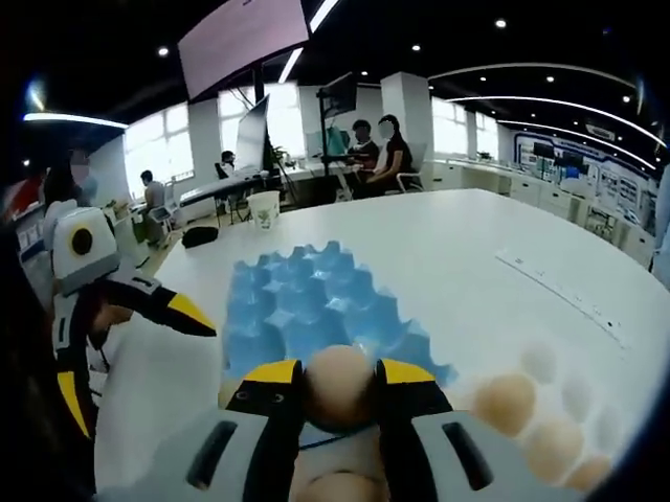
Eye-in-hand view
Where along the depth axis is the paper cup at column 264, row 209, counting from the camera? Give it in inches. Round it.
17
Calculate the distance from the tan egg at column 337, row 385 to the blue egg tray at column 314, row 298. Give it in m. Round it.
0.11
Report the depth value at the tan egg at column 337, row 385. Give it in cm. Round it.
10
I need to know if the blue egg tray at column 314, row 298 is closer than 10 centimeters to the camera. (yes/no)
no
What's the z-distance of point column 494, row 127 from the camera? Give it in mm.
4819
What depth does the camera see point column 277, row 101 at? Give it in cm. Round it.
350
